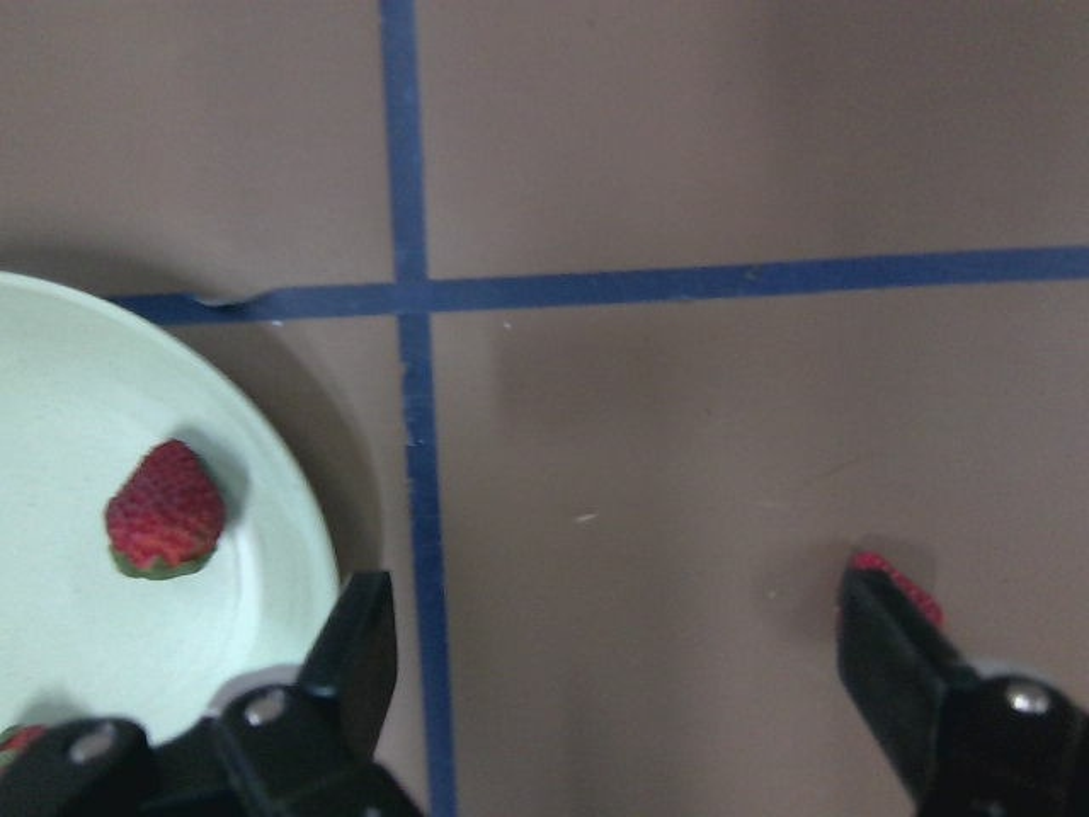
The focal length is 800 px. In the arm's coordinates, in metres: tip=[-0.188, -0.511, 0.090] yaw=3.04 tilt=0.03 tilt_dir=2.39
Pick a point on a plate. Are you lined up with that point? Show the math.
Plate: pixel (99, 387)
Where the gripper would land: (594, 465)
Error right in the picture ≈ -0.145 m
Error up in the picture ≈ 0.029 m
Picture right, in the arm's axes = (cos(yaw), sin(yaw)) = (cos(3.04), sin(3.04)) = (-0.995, 0.101)
Picture up, in the arm's axes = (-sin(yaw), cos(yaw)) = (-0.101, -0.995)
Move = error right · picture right + error up · picture up = -0.145 · (-0.995, 0.101) + 0.029 · (-0.101, -0.995) = (0.141, -0.044) m
Goal = tip + move = (-0.188, -0.511) + (0.141, -0.044) = (-0.047, -0.555) m
Length of the move = √(0.141² + (-0.044)²) = 0.148 m
Lined up (within 0.02 m)? 0.148 ≥ 0.02, so no
